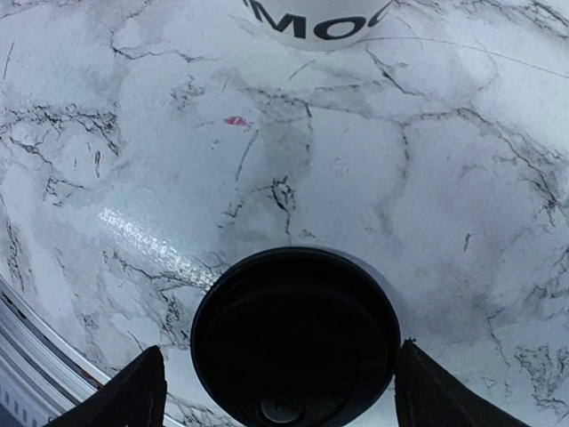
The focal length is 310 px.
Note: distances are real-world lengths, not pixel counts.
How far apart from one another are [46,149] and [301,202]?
137 millimetres

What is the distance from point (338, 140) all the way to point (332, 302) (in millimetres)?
63

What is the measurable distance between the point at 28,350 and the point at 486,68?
0.305 m

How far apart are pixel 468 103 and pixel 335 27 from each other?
71mm

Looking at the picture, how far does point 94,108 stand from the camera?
0.418ft

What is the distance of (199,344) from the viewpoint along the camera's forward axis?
0.111m

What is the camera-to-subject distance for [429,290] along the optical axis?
0.118m

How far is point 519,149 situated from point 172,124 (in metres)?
0.162

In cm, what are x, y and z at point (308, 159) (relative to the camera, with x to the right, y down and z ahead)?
(1.3, -2.0, 12.1)

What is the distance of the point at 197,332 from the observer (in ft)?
0.372

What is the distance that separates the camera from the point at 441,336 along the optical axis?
11.8 cm

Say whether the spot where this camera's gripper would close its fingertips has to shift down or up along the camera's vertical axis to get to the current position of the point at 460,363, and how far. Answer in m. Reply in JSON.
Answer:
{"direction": "down", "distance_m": 0.022}

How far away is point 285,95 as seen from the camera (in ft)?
0.396

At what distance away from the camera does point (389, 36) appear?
0.383 ft

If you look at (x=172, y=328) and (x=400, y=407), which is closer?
(x=400, y=407)

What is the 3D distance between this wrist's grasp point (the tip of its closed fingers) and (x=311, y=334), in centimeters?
1.7

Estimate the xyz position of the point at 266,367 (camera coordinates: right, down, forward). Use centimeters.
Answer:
(-0.4, 5.8, 10.4)

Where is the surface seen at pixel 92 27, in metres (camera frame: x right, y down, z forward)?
(-0.102, -0.101, 0.127)

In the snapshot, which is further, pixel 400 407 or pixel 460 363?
pixel 460 363

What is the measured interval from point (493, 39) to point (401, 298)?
0.450 ft

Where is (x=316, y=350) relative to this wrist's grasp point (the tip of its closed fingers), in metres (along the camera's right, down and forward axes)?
(0.013, -0.001, 0.009)

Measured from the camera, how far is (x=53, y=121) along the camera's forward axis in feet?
0.426

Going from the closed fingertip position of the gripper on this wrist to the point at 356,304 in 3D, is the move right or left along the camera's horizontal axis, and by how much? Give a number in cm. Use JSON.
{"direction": "right", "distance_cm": 2.7}

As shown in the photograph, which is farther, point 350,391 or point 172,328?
point 172,328

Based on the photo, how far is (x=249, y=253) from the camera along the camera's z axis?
0.405 feet
